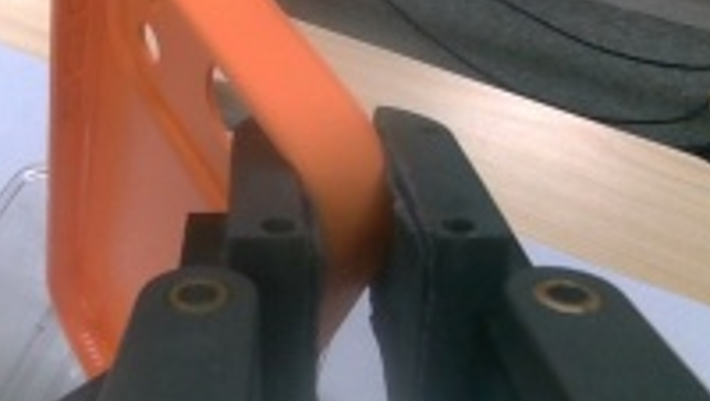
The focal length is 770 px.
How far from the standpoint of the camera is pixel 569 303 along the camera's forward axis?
0.070 meters

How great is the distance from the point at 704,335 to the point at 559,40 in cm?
127.8

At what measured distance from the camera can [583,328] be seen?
6.6 centimetres

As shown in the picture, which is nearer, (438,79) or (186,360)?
(186,360)

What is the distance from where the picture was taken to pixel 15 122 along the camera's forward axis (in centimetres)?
30.8

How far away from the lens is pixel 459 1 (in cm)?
152.5

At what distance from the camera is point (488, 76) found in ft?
4.679

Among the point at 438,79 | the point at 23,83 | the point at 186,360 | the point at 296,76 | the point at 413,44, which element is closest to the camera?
the point at 186,360

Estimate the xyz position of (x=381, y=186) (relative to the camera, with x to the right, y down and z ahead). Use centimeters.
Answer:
(0.3, -0.2, 9.0)

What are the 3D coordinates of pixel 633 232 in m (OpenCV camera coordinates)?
(0.125, 0.013, 0.368)

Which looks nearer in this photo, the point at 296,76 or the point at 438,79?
the point at 296,76

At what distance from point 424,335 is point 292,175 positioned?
2.3cm

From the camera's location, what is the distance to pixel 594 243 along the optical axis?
0.361m

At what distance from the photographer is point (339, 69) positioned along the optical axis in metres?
0.392

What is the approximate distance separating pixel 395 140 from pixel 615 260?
11.25 inches

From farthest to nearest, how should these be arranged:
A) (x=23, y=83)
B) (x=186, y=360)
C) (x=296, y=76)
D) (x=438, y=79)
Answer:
(x=438, y=79) → (x=23, y=83) → (x=296, y=76) → (x=186, y=360)

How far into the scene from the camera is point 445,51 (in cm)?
144.2

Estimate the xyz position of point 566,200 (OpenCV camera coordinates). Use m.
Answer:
(0.096, -0.001, 0.372)

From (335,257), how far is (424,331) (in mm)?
17

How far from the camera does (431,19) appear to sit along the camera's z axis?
1.484m

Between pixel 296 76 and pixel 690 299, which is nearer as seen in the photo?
pixel 296 76

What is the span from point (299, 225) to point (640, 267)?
31.0 centimetres
